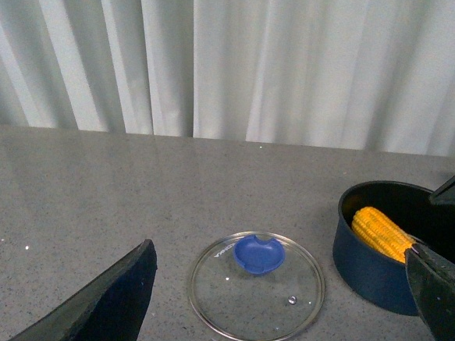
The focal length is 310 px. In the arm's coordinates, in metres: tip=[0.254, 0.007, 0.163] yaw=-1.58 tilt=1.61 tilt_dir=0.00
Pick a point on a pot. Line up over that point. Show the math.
Pot: at (375, 268)
Spot straight below the gripper: below the image
Offset right in the image: about 0.133 m
Offset up in the image: about 0.178 m
Image right, in the arm's axes = (cos(yaw), sin(yaw)) = (cos(-1.58), sin(-1.58)) = (-0.009, -1.000)
Image up, in the arm's axes = (-sin(yaw), cos(yaw)) = (1.000, -0.009)
Move = offset right * image right + offset up * image up = 0.133 * (-0.009, -1.000) + 0.178 * (1.000, -0.009) = (0.177, -0.135) m
New position = tip + move = (0.254, 0.007) + (0.177, -0.135) = (0.431, -0.128) m
Distance to move = sqrt(0.177^2 + (-0.135)^2) = 0.223 m
Already lined up (within 0.02 m)? 0.223 >= 0.02, so no
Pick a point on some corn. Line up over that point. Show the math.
Corn: at (383, 233)
Spot straight below the gripper: below the image
Offset right in the image: about 0.165 m
Offset up in the image: about 0.239 m
Image right, in the arm's axes = (cos(yaw), sin(yaw)) = (cos(-1.58), sin(-1.58)) = (-0.009, -1.000)
Image up, in the arm's axes = (-sin(yaw), cos(yaw)) = (1.000, -0.009)
Move = offset right * image right + offset up * image up = 0.165 * (-0.009, -1.000) + 0.239 * (1.000, -0.009) = (0.238, -0.167) m
New position = tip + move = (0.254, 0.007) + (0.238, -0.167) = (0.492, -0.160) m
Distance to move = sqrt(0.238^2 + (-0.167)^2) = 0.291 m
Already lined up (within 0.02 m)? 0.291 >= 0.02, so no
